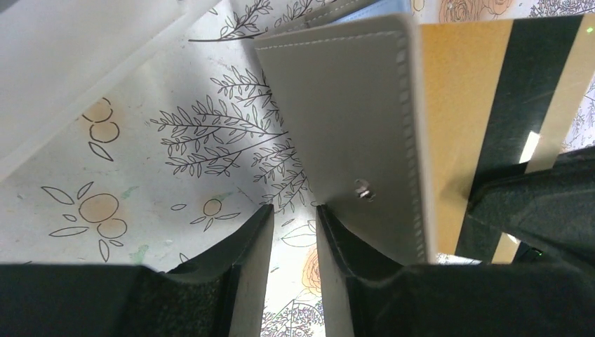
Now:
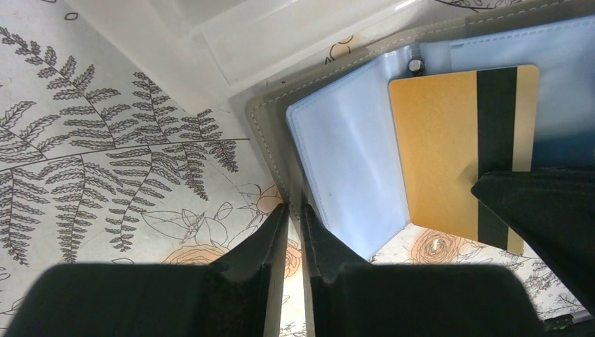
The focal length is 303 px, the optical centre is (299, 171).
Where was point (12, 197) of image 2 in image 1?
out of view
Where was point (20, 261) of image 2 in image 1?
out of view
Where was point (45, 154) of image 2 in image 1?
out of view
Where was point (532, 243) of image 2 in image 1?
moved
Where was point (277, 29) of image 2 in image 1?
out of view
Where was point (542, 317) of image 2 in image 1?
on the gripper
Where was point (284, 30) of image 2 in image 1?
out of view
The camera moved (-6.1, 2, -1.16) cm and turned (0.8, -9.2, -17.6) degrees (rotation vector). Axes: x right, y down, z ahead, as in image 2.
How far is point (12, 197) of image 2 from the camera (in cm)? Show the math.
Same point in image 1: out of view, so can't triangulate
Depth ≈ 11.7 cm
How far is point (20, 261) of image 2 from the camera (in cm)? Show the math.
Same point in image 1: out of view, so can't triangulate
Depth ≈ 12.8 cm
